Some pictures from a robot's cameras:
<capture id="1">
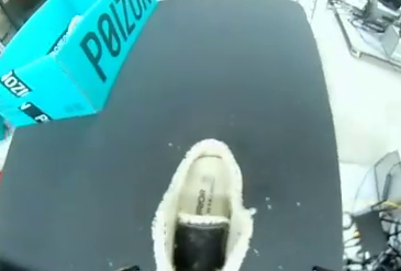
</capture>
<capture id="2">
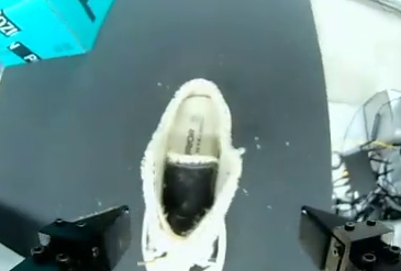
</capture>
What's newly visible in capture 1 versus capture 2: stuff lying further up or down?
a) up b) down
a

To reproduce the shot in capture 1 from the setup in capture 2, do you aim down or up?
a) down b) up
b

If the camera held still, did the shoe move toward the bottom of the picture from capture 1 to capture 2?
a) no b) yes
a

